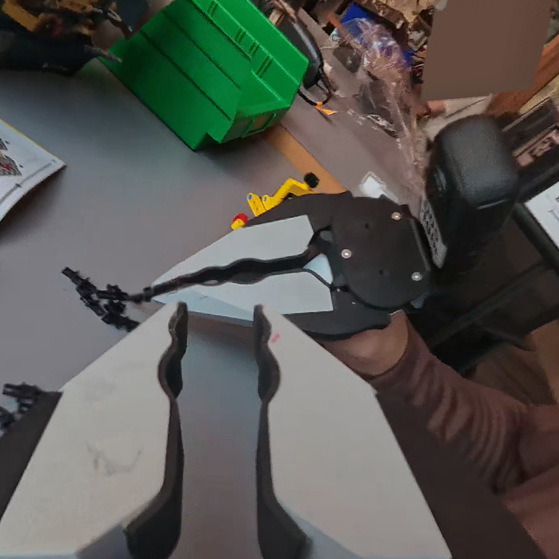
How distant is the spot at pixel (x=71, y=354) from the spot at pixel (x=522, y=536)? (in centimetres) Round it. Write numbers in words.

twenty centimetres

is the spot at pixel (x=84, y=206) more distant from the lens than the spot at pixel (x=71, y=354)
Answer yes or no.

yes

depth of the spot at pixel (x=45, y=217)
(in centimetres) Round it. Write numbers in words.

twenty-six centimetres

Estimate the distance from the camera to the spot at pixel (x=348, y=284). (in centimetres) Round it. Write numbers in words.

twenty-six centimetres

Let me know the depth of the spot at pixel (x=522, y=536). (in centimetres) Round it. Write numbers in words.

seven centimetres

